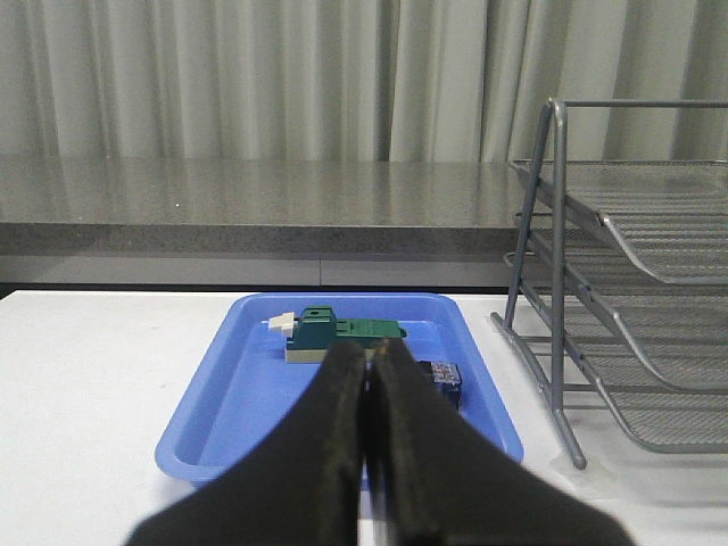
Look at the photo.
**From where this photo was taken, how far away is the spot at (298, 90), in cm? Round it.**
Close to 132cm.

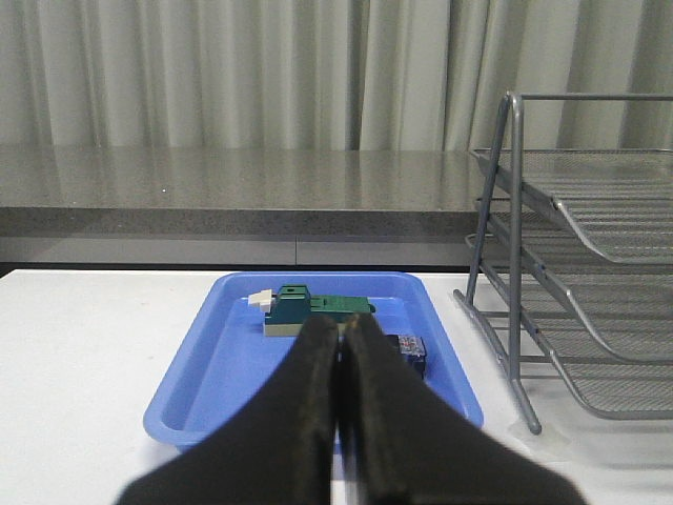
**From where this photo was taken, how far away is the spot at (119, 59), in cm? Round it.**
Close to 127cm.

